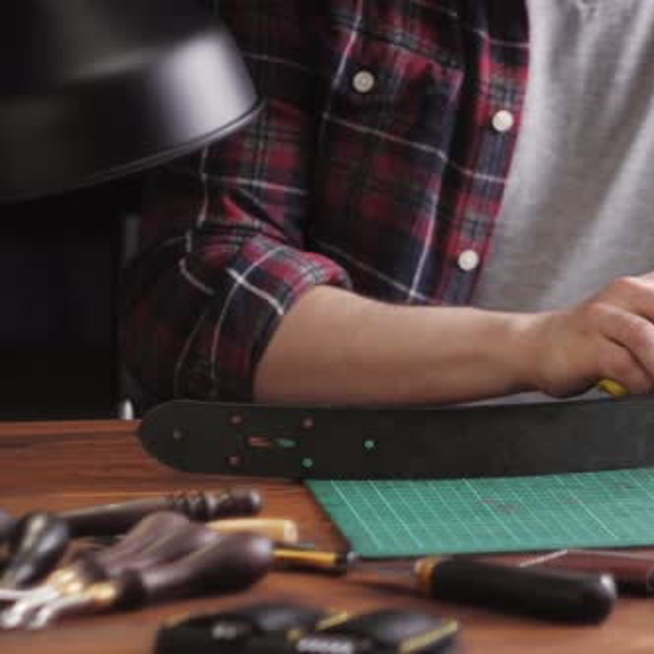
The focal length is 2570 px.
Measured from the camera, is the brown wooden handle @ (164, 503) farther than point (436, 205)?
No
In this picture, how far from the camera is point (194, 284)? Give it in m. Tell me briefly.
Point (194, 284) sits about 1.74 m away.
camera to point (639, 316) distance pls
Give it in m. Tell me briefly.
The camera is 1.57 m from point (639, 316).
